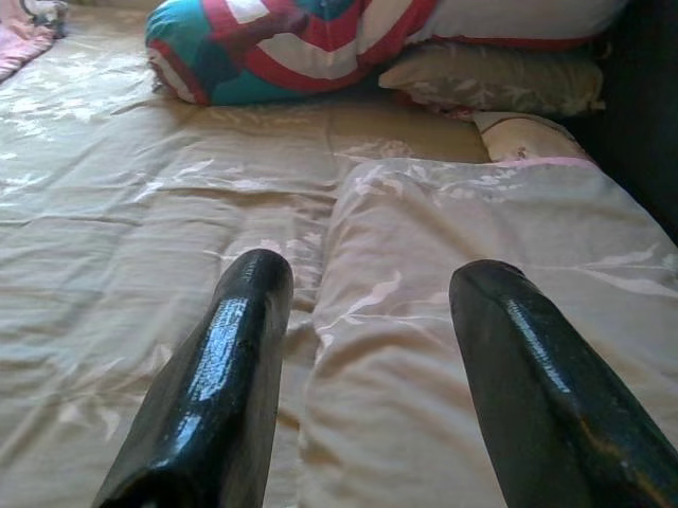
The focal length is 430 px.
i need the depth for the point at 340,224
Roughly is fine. 20 inches
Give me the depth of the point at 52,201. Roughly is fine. 24 inches
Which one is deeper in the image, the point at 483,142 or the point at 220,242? The point at 483,142
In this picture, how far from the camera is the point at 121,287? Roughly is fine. 20 inches
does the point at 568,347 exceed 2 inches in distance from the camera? Yep
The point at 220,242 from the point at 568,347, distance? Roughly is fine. 22 inches
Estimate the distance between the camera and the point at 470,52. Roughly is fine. 30 inches
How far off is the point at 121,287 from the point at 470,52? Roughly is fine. 27 inches
